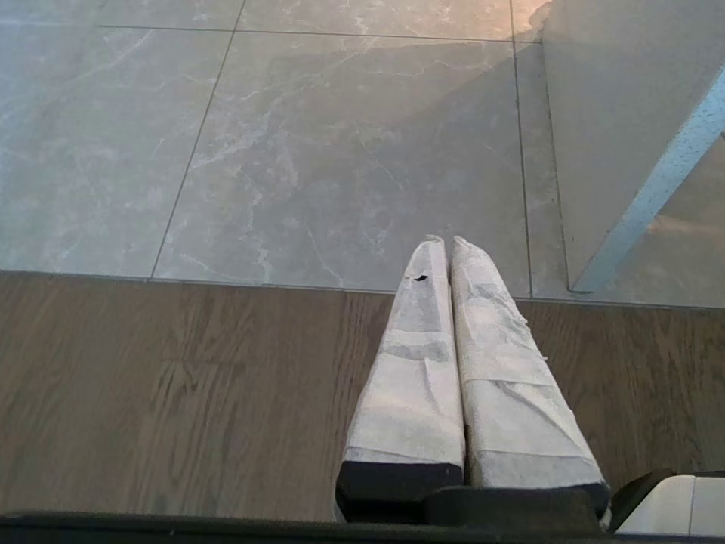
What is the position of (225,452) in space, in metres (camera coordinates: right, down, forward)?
(-0.190, 0.252, 0.690)

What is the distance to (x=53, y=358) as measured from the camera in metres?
0.78

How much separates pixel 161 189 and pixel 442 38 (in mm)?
679

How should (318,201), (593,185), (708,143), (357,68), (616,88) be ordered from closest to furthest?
1. (708,143)
2. (616,88)
3. (593,185)
4. (318,201)
5. (357,68)

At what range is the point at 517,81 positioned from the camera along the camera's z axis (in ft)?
3.33

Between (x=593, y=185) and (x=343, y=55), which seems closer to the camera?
(x=593, y=185)

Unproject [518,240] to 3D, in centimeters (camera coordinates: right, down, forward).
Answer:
(26.8, -5.4, 82.7)

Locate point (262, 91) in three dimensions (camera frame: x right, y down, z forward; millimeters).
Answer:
(-206, -373, 1036)

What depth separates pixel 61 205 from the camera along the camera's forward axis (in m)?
0.92

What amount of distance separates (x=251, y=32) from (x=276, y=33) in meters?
0.06

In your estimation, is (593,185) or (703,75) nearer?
(703,75)

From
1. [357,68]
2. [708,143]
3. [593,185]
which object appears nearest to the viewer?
[708,143]

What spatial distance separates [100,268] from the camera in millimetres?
848

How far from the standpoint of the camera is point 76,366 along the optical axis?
76.8cm

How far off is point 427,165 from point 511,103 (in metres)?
0.24

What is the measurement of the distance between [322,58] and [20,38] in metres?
0.68

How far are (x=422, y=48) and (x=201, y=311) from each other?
73.2cm

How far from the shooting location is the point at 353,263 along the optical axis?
0.83 meters

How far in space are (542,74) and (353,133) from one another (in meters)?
0.43

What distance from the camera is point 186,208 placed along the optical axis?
0.90 metres

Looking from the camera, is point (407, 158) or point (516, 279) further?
point (407, 158)

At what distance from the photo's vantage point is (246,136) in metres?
0.98

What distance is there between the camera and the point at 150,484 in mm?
677
